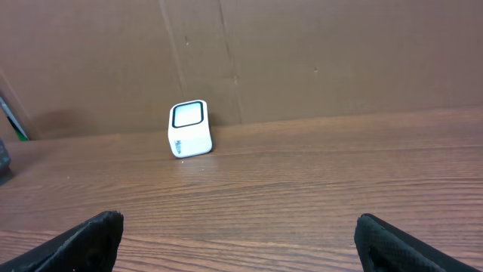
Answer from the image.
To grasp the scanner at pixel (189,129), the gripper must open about 9.2 cm.
